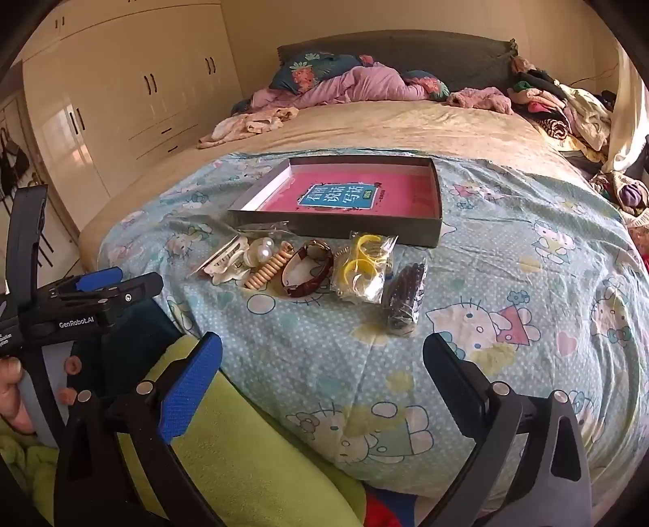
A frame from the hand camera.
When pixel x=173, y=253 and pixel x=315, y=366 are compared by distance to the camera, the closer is pixel x=315, y=366.
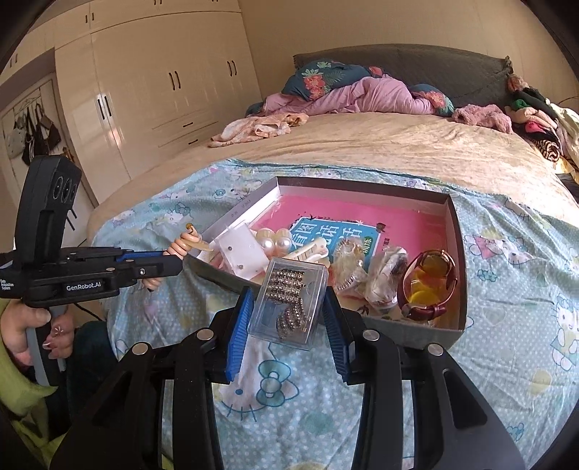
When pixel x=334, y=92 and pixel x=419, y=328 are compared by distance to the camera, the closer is pixel x=419, y=328.
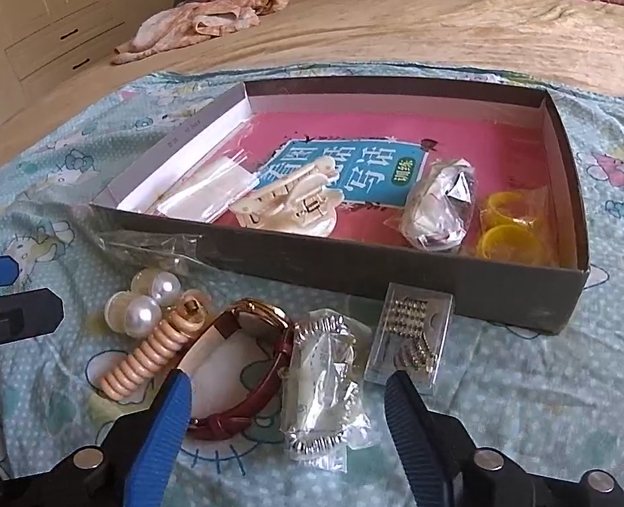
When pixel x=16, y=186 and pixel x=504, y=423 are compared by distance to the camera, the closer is pixel x=504, y=423.
